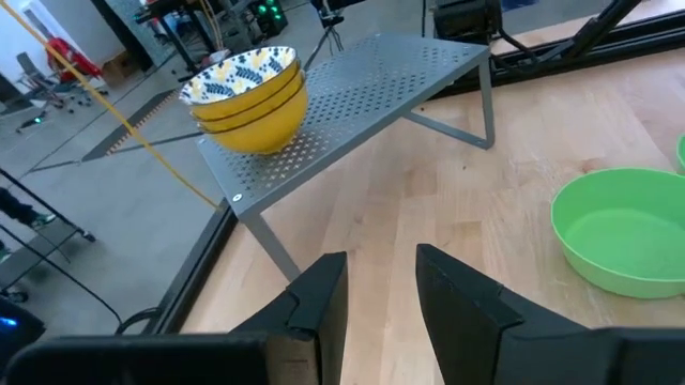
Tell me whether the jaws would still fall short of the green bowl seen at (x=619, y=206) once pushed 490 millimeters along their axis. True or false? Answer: False
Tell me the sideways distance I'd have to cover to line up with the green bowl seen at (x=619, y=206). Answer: Roughly 243 millimeters to the right for the green bowl seen at (x=619, y=206).
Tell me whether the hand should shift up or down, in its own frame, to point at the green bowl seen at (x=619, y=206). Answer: For pointing at the green bowl seen at (x=619, y=206), the required vertical shift in the gripper's frame is down.
